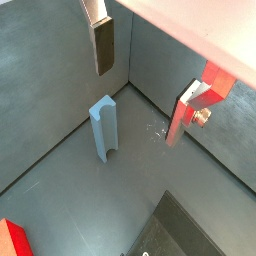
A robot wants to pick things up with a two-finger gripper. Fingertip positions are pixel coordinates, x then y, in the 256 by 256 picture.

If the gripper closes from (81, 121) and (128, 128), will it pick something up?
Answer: Yes

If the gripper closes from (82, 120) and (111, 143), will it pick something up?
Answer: Yes

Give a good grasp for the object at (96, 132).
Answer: [[84, 142], [121, 106]]

